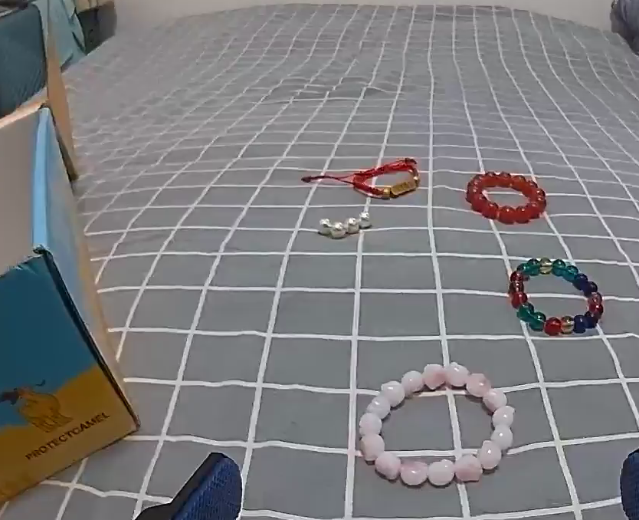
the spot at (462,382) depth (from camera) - 220 millimetres.
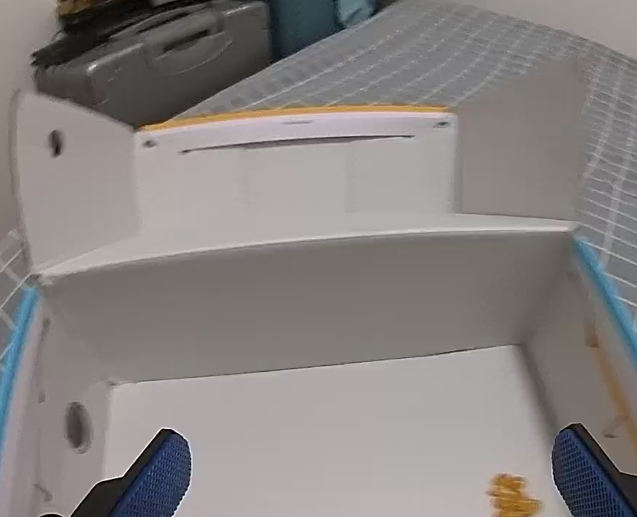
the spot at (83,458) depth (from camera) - 243 millimetres.
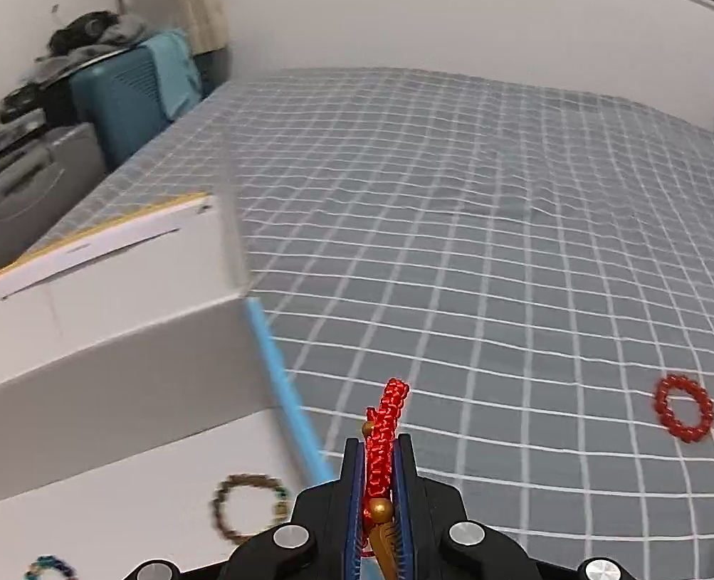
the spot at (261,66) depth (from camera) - 1153 millimetres.
